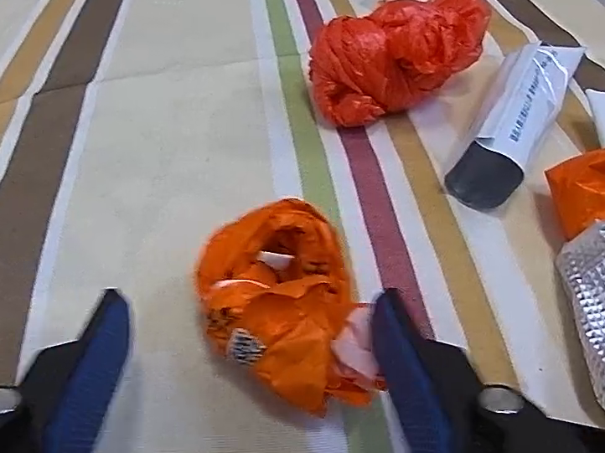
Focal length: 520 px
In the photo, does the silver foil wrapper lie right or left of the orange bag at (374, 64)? Right.
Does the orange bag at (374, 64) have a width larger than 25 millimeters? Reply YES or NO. YES.
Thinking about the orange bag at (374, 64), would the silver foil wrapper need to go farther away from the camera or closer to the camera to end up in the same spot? Farther.
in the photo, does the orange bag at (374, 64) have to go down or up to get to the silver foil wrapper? Down.
